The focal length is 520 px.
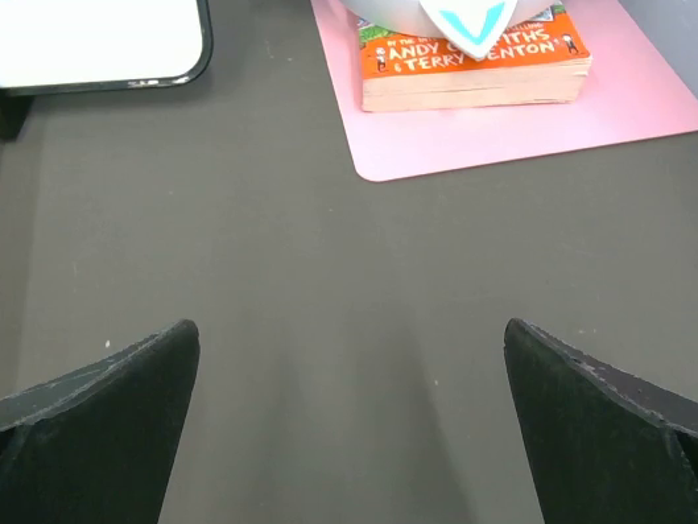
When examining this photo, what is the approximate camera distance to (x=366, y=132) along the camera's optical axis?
305 mm

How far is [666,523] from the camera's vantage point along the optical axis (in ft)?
0.234

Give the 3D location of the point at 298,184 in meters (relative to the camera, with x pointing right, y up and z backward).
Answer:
(-0.027, 0.043, -0.286)

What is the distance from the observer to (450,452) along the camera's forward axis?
210 millimetres

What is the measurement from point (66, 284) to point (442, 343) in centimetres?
18.4

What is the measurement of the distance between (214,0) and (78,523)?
0.376 metres

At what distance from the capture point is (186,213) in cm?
27.7

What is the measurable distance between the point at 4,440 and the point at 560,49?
320 millimetres

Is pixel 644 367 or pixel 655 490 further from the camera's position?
pixel 644 367

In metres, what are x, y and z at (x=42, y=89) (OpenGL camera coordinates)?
(-0.176, 0.099, -0.299)

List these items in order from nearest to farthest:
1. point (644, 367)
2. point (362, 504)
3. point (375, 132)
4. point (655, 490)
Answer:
point (655, 490)
point (362, 504)
point (644, 367)
point (375, 132)

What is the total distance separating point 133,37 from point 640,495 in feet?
1.026

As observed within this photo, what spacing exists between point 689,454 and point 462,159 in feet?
0.794

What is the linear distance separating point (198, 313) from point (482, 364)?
133 mm

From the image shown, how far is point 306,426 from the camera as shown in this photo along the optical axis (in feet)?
0.712

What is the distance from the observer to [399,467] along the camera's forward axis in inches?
8.18

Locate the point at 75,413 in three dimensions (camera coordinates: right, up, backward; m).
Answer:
(-0.045, -0.025, -0.086)

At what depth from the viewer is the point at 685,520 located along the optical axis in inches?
2.66

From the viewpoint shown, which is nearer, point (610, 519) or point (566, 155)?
point (610, 519)

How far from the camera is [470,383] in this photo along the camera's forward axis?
22.6 centimetres

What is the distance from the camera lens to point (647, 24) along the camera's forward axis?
0.366 m

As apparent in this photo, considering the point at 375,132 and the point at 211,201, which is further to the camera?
the point at 375,132

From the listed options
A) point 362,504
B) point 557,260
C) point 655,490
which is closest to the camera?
point 655,490
